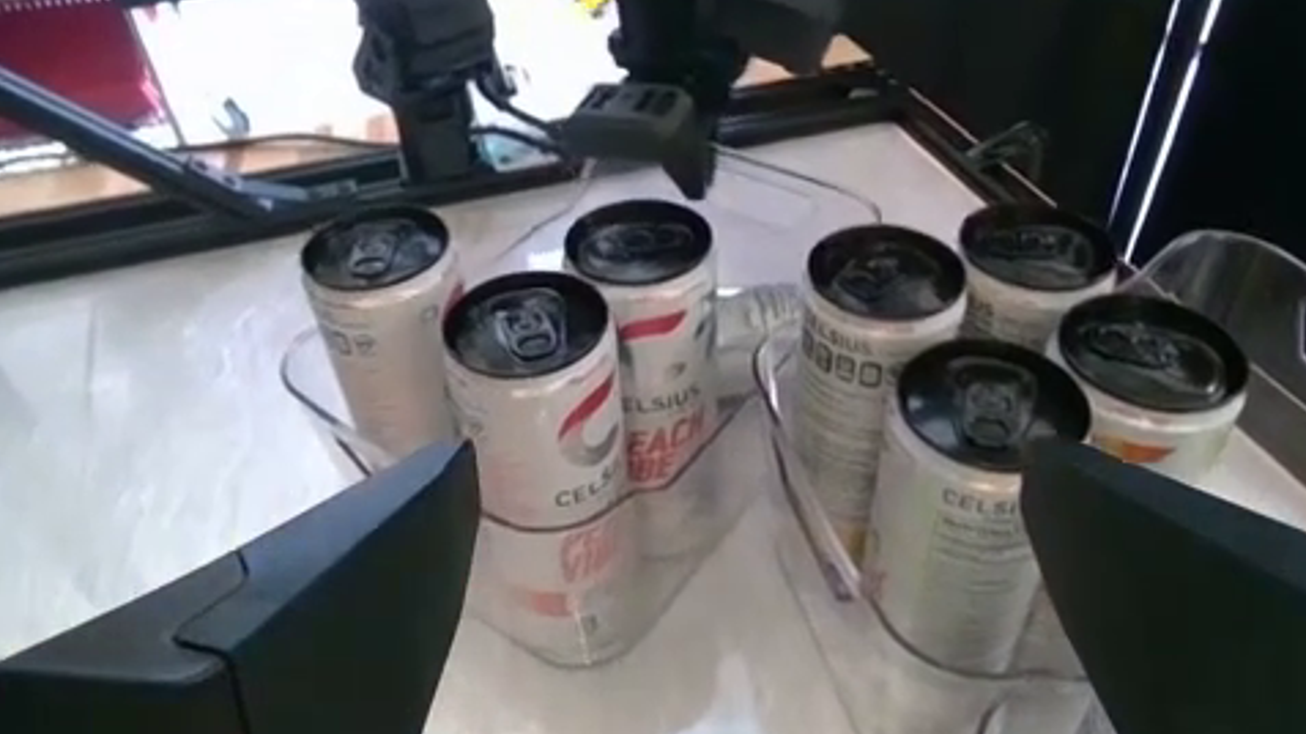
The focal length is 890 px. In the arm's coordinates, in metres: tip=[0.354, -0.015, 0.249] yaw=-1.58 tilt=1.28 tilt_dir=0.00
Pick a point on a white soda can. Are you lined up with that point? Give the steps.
White soda can: at (642, 239)
Where the gripper would land if lowered straight down: below the image
Gap right in the image: about -0.027 m
Gap up in the image: about 0.203 m
Image right, in the arm's axes = (cos(yaw), sin(yaw)) = (cos(-1.58), sin(-1.58)) = (-0.009, -1.000)
Image up, in the arm's axes = (-sin(yaw), cos(yaw)) = (1.000, -0.009)
Move = gap right * image right + gap up * image up = -0.027 * (-0.009, -1.000) + 0.203 * (1.000, -0.009) = (0.203, 0.025) m
Goal = tip + move = (0.354, -0.015) + (0.203, 0.025) = (0.557, 0.010) m
Length of the move = sqrt(0.203^2 + 0.025^2) = 0.205 m
Lined up (within 0.02 m)? 0.205 >= 0.02, so no
